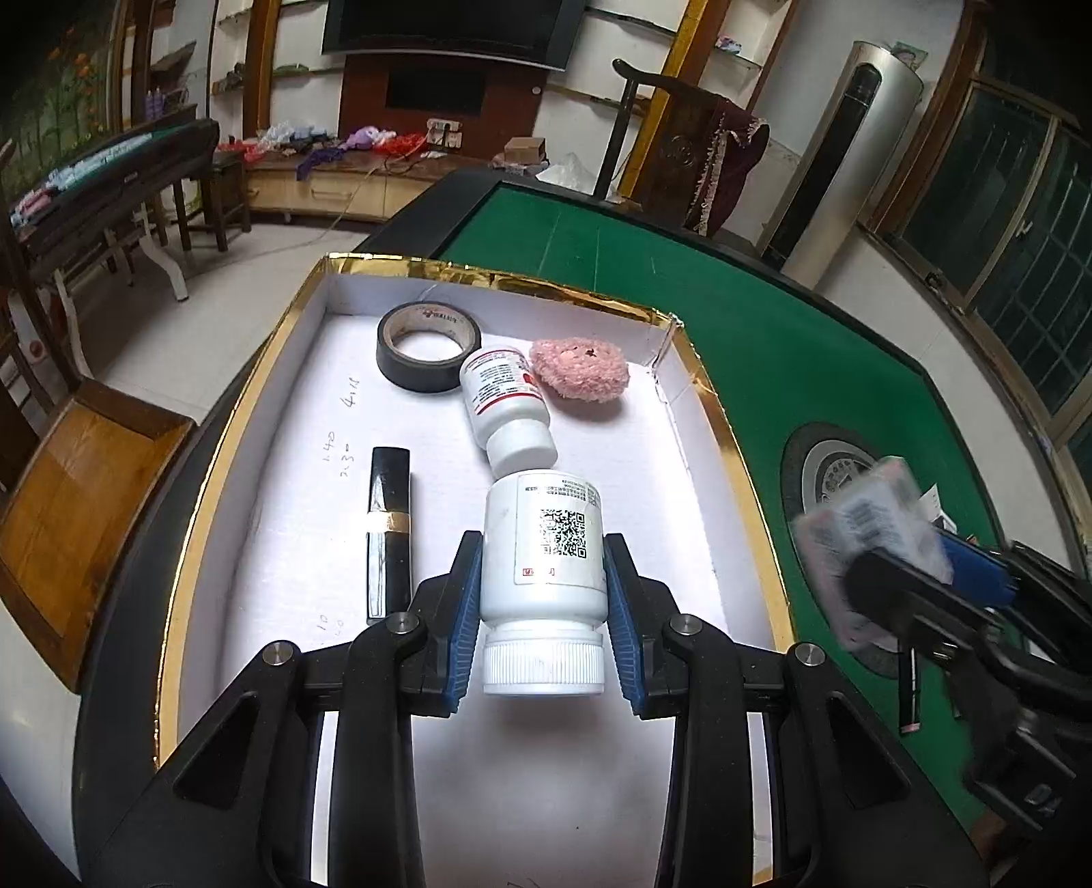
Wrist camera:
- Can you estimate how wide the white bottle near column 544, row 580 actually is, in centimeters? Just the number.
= 3.0
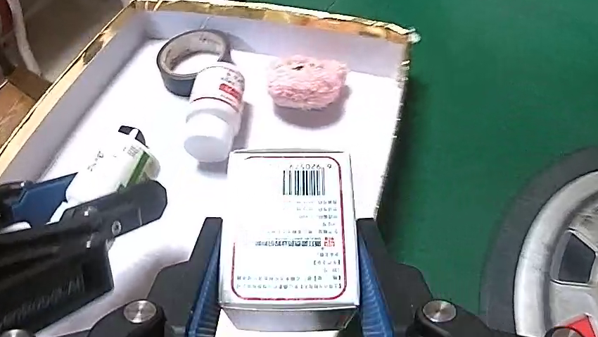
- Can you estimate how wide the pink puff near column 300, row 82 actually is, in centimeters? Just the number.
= 4.8
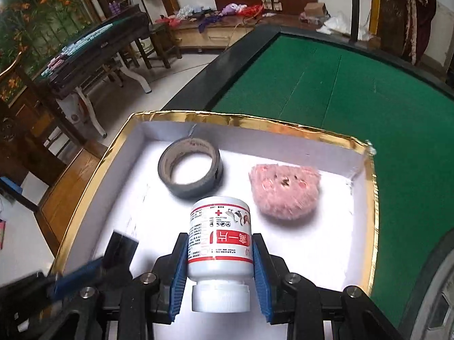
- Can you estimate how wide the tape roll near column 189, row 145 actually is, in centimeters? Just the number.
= 5.4
